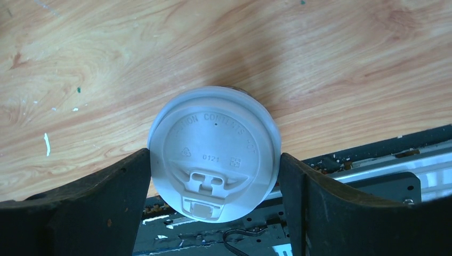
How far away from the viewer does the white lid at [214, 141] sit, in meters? Somewhere near 0.132 m.
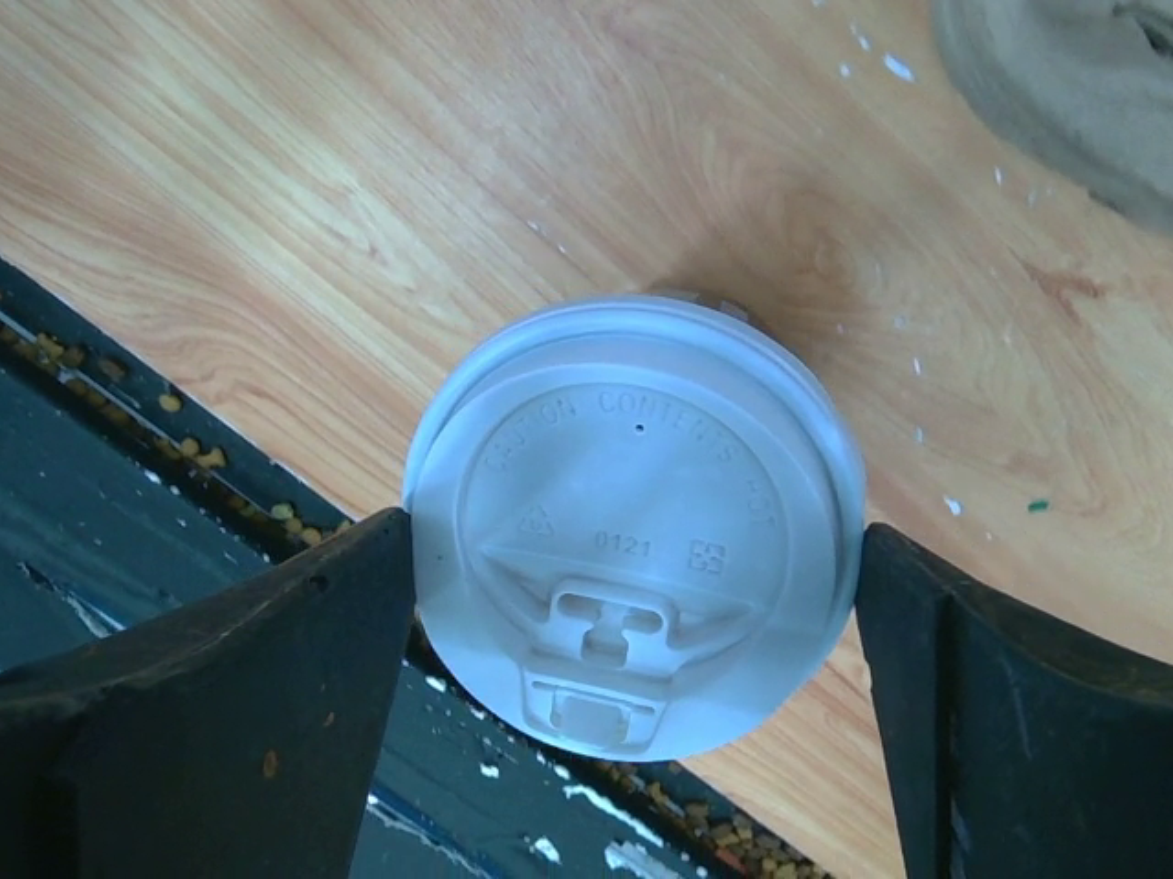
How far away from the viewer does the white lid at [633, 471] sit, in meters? Somewhere near 0.131 m.
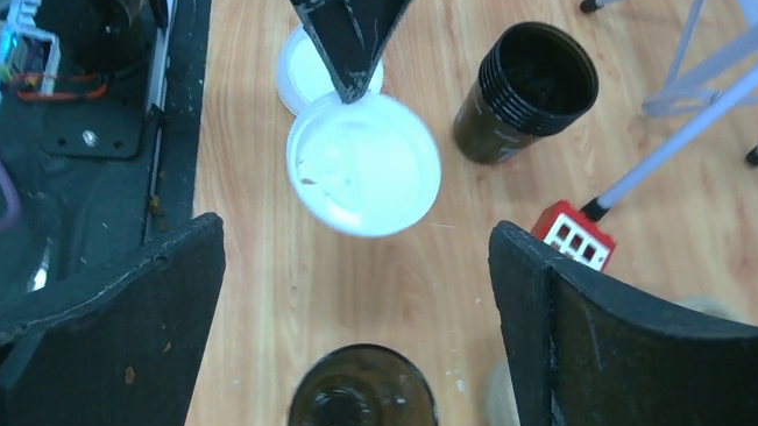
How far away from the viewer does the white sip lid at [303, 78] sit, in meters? Somewhere near 0.422 m.
